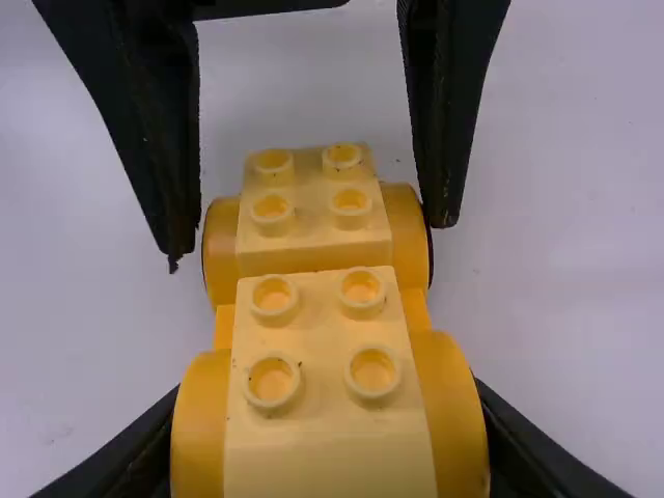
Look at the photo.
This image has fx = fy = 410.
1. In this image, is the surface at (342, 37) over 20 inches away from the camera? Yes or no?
no
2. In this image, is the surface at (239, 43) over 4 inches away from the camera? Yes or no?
yes
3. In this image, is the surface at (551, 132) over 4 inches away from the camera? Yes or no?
yes
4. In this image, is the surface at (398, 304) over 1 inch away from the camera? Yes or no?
yes
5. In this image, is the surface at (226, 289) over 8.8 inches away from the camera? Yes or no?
no
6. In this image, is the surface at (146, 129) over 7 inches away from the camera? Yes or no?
no
